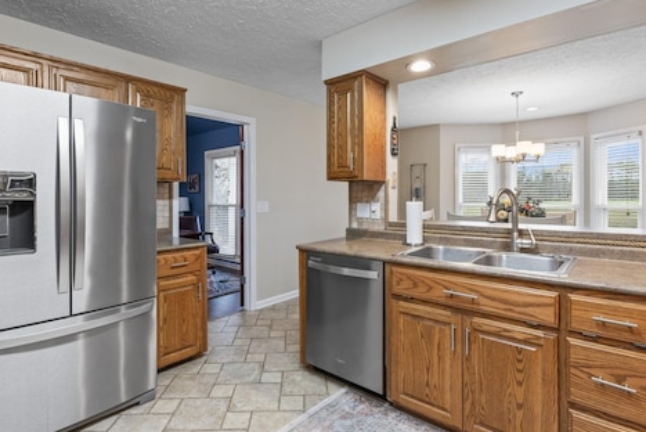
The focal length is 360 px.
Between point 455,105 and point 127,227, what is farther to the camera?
point 455,105

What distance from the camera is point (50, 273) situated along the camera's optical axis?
1.80m

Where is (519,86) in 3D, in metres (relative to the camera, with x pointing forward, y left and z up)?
(4.24, -2.32, 1.54)

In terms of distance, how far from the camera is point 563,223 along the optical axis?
4.43 meters

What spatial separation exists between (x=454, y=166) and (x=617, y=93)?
2.53 meters

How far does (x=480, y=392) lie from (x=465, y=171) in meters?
5.40

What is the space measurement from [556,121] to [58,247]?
272 inches

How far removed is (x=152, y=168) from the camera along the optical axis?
2.22 metres

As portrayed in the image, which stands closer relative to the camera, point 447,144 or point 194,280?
point 194,280

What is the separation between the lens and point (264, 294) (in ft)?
13.8

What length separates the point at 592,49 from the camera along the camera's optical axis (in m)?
3.15

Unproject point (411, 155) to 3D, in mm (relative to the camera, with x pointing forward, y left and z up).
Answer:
(6987, -1714, 1186)

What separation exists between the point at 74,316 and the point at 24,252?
1.34 feet

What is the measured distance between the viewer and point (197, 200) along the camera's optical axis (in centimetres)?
699

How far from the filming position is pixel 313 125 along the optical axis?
481 cm

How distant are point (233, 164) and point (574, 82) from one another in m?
5.12

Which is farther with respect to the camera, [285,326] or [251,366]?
[285,326]

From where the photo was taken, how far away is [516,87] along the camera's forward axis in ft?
14.1

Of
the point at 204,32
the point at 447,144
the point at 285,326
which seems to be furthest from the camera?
the point at 447,144

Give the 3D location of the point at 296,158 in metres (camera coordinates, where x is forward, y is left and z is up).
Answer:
(4.55, 0.34, 0.74)

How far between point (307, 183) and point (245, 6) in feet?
8.64

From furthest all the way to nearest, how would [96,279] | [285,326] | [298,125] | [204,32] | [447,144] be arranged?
1. [447,144]
2. [298,125]
3. [285,326]
4. [204,32]
5. [96,279]

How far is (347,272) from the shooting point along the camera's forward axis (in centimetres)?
231
